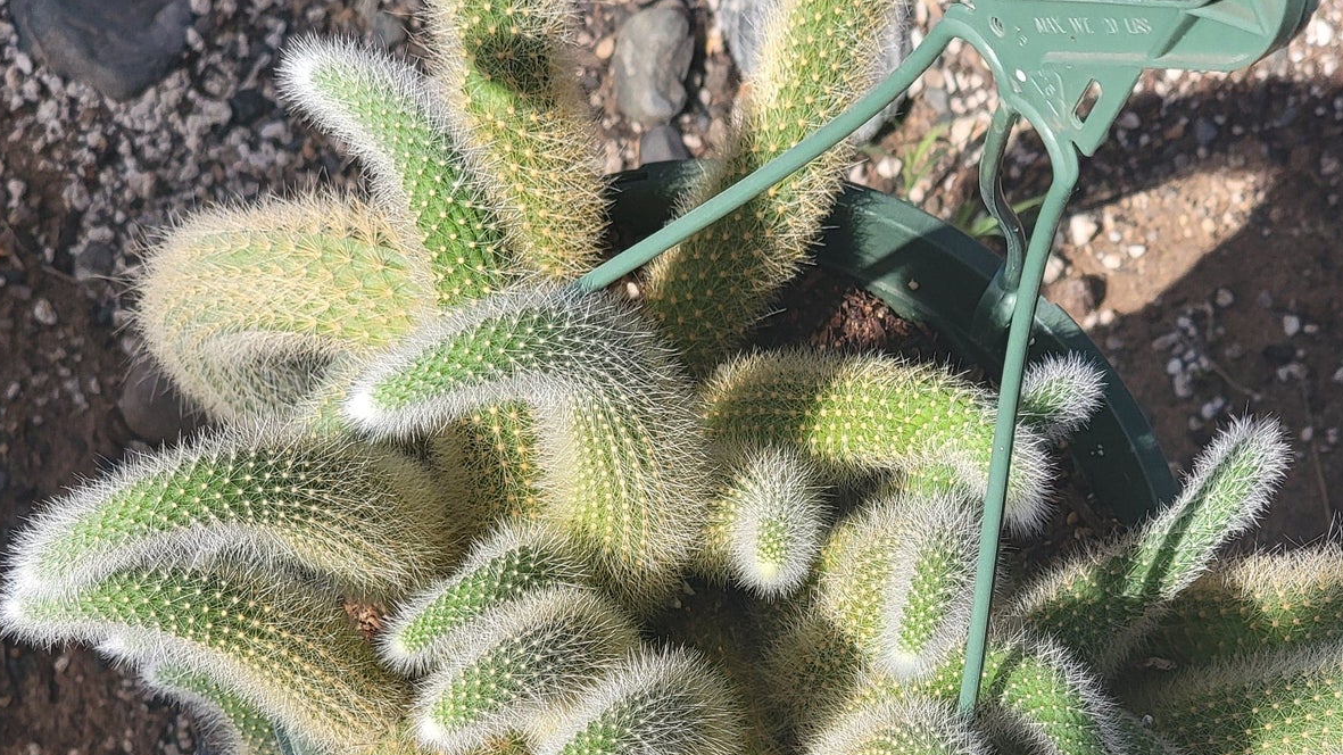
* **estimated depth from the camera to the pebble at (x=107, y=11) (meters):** 0.937
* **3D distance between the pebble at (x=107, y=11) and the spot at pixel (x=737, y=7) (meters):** 0.292
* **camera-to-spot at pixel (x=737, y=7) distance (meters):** 0.941
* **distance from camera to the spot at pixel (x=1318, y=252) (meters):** 0.944
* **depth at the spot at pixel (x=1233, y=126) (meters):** 0.948
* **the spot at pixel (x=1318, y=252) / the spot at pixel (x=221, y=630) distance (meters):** 0.564
